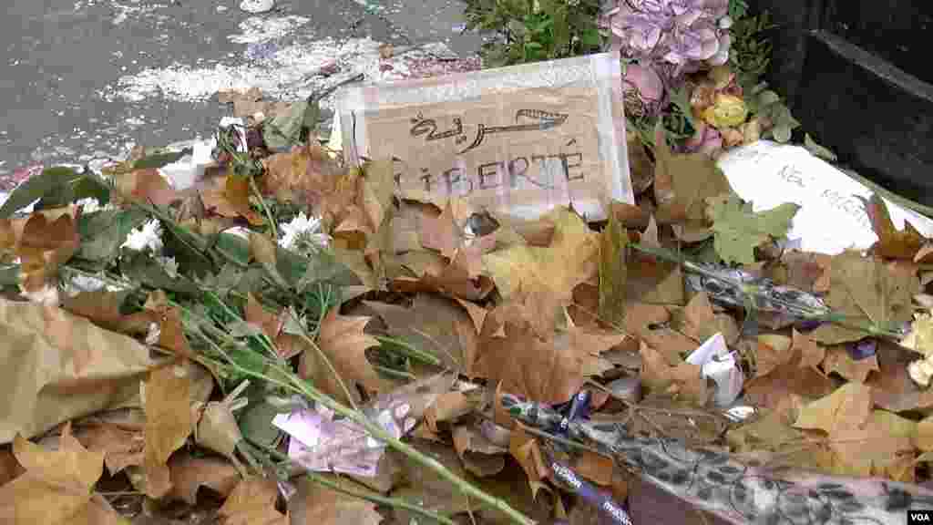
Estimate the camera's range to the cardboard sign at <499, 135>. Measured from the camera, the cardboard sign at <499, 135> is 1.83 metres away.
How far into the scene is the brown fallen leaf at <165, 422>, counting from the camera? The brown fallen leaf at <165, 422> is at a depth of 1.42 metres.
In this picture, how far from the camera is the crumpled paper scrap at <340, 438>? Looking through the camera, the crumpled paper scrap at <340, 438> is about 1.47 metres away.
